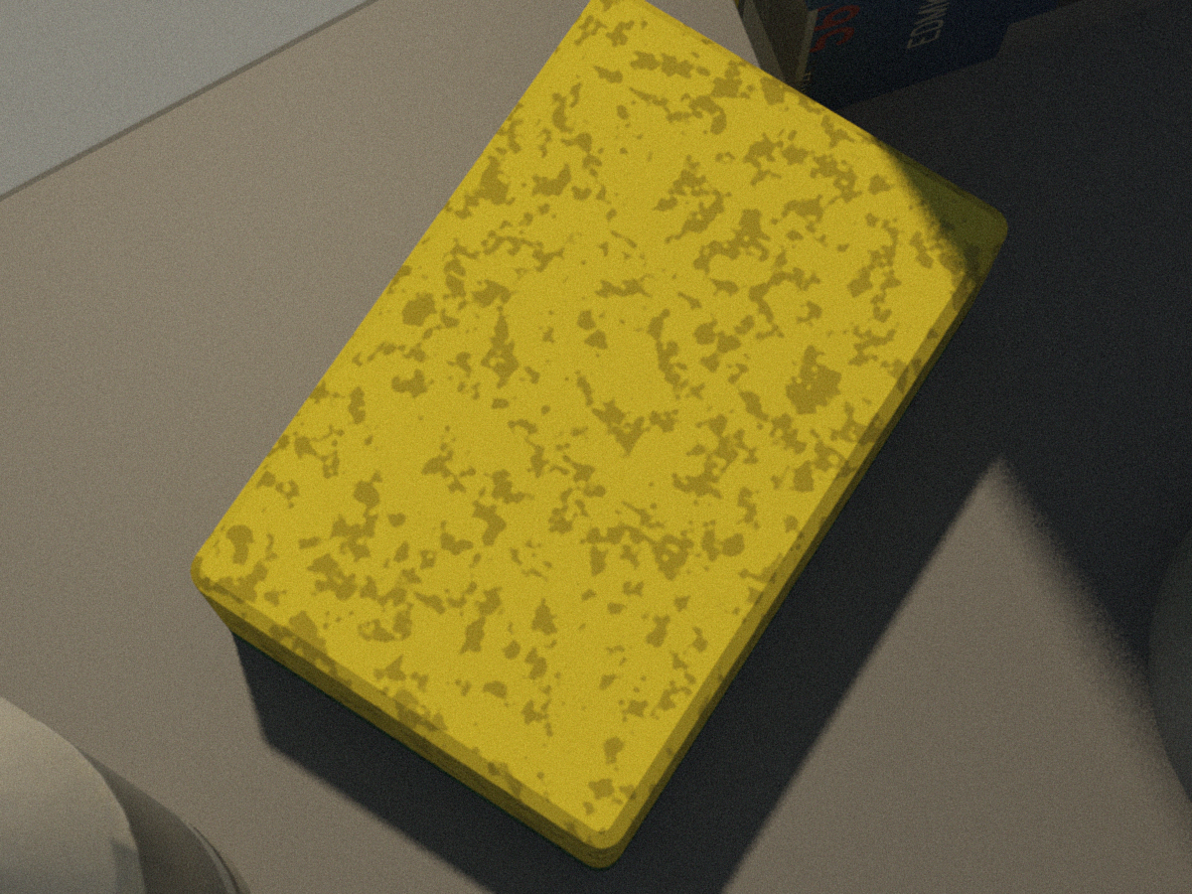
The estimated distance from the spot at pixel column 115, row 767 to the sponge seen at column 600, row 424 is 9.4 centimetres.
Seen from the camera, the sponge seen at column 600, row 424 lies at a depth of 33.2 centimetres.
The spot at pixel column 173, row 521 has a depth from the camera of 36.9 centimetres.
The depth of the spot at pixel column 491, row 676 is 32.3 centimetres.
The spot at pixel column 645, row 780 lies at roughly 32.0 centimetres from the camera.
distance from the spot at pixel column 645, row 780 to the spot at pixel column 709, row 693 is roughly 1.5 centimetres
